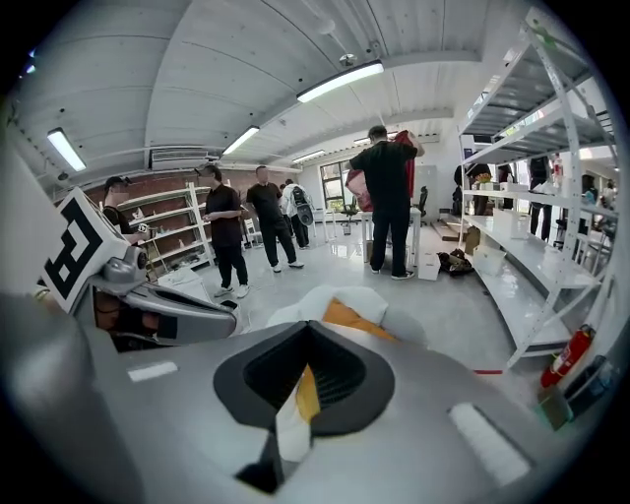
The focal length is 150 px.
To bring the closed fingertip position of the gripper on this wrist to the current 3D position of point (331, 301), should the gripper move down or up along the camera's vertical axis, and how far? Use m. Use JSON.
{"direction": "down", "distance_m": 0.208}

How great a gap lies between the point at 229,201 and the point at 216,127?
219.1cm

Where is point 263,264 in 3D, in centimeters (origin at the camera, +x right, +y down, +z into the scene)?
(-96.9, 30.9, 284.8)

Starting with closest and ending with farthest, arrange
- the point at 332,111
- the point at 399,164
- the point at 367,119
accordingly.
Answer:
the point at 399,164 < the point at 332,111 < the point at 367,119

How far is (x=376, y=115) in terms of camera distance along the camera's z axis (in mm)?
2574

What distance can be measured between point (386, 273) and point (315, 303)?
1480 millimetres

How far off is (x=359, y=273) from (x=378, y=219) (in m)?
0.785

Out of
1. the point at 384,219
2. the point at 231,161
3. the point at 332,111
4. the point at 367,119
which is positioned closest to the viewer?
the point at 384,219

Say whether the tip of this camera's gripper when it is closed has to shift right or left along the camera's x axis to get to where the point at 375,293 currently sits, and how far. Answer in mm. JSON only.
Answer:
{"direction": "right", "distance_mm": 316}

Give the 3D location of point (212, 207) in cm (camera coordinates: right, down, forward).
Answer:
(-117.3, -48.7, 151.8)

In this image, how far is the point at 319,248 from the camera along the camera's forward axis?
3.265m

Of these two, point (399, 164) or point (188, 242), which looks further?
point (188, 242)

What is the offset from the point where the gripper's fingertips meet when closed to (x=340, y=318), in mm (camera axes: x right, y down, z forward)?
(128, 250, 498)

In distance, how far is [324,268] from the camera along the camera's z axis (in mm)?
2309

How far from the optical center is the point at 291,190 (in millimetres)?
2752

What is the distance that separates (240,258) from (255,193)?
0.953 m

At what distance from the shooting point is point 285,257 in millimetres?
3037

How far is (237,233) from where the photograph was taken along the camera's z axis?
1.715 m

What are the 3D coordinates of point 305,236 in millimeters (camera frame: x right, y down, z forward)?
(-145, -259, 3195)

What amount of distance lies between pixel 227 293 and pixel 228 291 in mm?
40

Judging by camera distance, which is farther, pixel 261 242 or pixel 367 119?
pixel 261 242

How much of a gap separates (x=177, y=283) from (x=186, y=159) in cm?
301.9

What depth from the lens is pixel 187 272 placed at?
5.418ft

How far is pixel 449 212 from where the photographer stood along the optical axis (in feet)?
12.079

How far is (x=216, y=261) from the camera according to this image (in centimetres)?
327.3

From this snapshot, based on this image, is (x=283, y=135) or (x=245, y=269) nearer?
(x=245, y=269)

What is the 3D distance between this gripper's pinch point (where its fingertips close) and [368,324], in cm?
56.2
